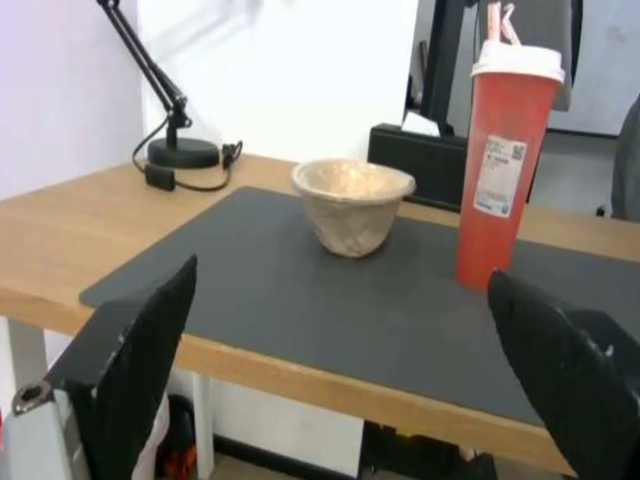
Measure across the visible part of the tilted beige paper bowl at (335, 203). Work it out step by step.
Real size ≈ 11.6 cm
Opposite edges: (298, 194), (394, 219)
Apparent size = √((394 - 298)² + (219 - 194)²) = 99 px
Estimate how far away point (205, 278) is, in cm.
37.8
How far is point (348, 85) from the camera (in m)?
0.876
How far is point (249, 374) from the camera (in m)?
0.292
